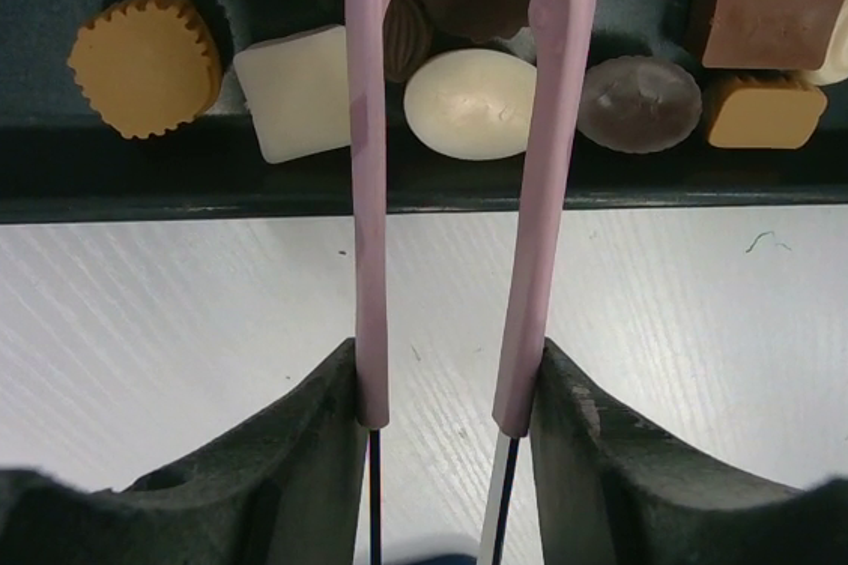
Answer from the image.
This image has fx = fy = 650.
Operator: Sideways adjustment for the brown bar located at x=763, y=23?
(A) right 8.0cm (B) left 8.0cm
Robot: A
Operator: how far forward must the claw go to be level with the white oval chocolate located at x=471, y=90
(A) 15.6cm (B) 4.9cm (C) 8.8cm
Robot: B
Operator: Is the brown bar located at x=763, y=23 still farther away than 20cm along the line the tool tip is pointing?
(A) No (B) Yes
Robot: A
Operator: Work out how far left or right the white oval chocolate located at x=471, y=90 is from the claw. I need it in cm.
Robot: right 0.6cm
